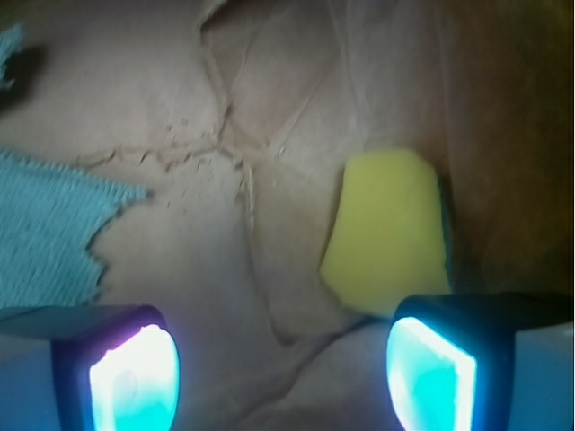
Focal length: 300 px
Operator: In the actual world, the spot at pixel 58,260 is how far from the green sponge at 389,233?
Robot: roughly 112 millimeters
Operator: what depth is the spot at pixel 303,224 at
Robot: roughly 117 millimeters
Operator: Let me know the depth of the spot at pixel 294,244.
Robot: roughly 116 millimeters
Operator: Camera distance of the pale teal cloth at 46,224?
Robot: roughly 96 millimeters
